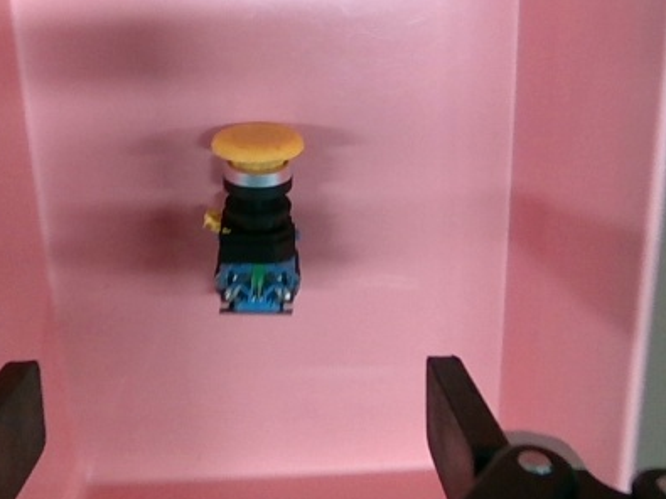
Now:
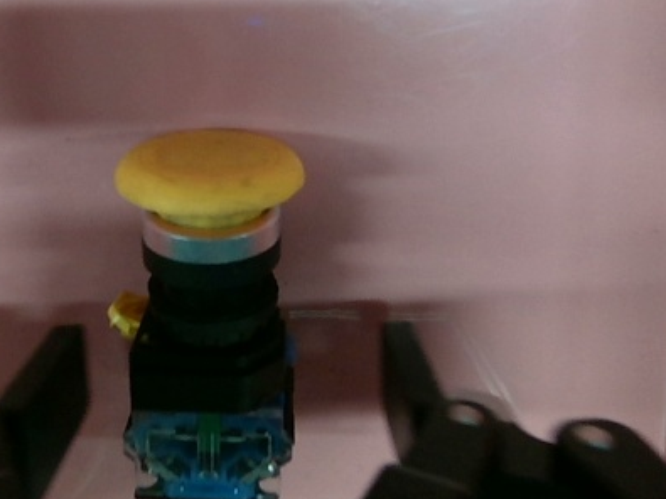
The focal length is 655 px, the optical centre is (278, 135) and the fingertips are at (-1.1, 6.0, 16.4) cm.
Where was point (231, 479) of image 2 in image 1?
[269, 301]
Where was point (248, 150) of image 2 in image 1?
[277, 132]
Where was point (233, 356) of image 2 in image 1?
[270, 234]
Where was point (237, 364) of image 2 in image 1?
[272, 238]
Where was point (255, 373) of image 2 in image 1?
[281, 243]
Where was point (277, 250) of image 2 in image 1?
[291, 181]
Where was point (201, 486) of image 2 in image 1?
[253, 305]
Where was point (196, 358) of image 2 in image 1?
[252, 233]
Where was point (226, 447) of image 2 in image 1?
[266, 283]
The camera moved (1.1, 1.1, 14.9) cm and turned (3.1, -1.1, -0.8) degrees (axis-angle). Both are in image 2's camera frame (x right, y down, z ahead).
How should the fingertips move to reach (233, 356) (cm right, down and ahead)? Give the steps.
Same point in image 1: (270, 234)
Lens distortion: small
Without the rotation = (270, 234) rotated by (-3.1, 1.1, 0.8) degrees = (281, 271)
Parallax in y = 271 - 356 = -85 px
Pixels from centre = 271 - 135 = 136 px
Depth = (focal length * move down - pixels from centre * move ahead) / parallax = (655 * 1.1 - 136 * 14.9) / (-85) = (720.5 - 2026.4) / (-85) = -1305.9 / (-85) = 15.4 cm
Right of the camera = (x - centre x) * depth / focal length = (233 - 278) * 15.4 / 655 = -1.1 cm
Down from the camera = (y - centre y) * depth / focal length = (356 - 135) * 15.4 / 655 = 5.2 cm
Offset = (right, down, depth) - fingertips = (-1.1, 5.2, 15.4) - (-1.1, 6.0, 16.4) = (0.0, -0.8, -1.0) cm
Would the fingertips close on that exact spot? yes
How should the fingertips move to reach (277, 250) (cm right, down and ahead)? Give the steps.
Same point in image 1: (291, 181)
Lens distortion: small
Without the rotation = (291, 181) rotated by (-3.1, 1.1, 0.8) degrees = (303, 217)
Parallax in y = 217 - 250 = -33 px
Pixels from centre = 217 - 135 = 82 px
Depth = (focal length * move down - pixels from centre * move ahead) / parallax = (655 * 1.1 - 82 * 14.9) / (-33) = (720.5 - 1221.8) / (-33) = -501.3 / (-33) = 15.2 cm
Right of the camera = (x - centre x) * depth / focal length = (277 - 278) * 15.2 / 655 = 0.0 cm
Down from the camera = (y - centre y) * depth / focal length = (250 - 135) * 15.2 / 655 = 2.7 cm
Offset = (right, down, depth) - fingertips = (0.0, 2.7, 15.2) - (-1.1, 6.0, 16.4) = (1.1, -3.3, -1.2) cm
Would the fingertips close on that exact spot? no
